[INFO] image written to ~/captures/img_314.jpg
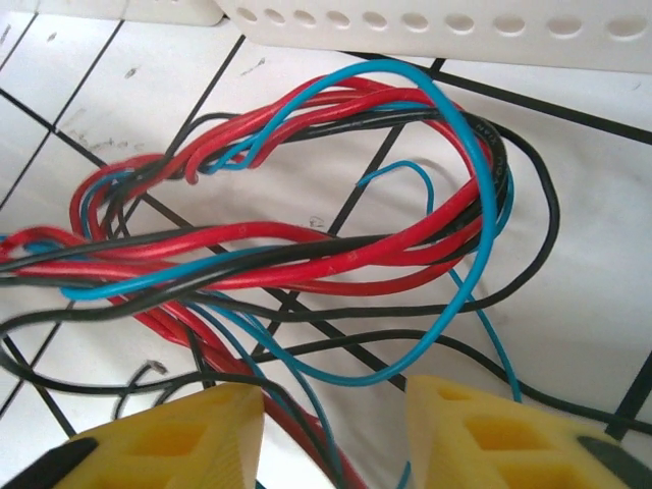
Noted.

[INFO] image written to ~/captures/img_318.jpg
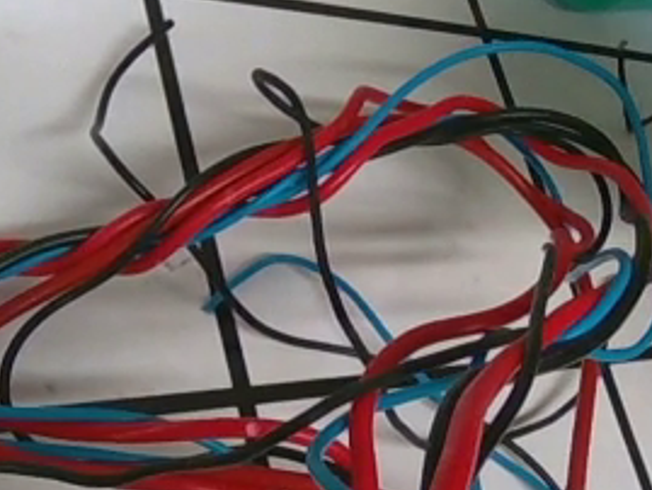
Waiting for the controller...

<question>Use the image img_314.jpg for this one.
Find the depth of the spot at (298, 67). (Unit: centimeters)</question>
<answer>17.6</answer>
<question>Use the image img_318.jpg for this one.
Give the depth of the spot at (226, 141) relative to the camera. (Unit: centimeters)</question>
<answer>21.5</answer>
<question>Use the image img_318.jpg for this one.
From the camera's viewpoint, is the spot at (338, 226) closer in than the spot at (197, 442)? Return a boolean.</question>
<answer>false</answer>
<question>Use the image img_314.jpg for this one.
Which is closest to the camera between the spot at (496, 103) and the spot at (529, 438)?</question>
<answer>spot at (529, 438)</answer>
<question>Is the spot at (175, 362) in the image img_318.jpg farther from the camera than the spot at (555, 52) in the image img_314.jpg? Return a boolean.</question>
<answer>true</answer>
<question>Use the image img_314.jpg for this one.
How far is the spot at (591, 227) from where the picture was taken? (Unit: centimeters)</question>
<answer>11.5</answer>
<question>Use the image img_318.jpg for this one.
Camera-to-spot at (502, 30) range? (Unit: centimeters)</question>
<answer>28.1</answer>
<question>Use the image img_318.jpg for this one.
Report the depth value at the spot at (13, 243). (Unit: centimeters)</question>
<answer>17.1</answer>
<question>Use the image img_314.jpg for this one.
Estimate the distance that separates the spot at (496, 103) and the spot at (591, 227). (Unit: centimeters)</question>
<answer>5.2</answer>
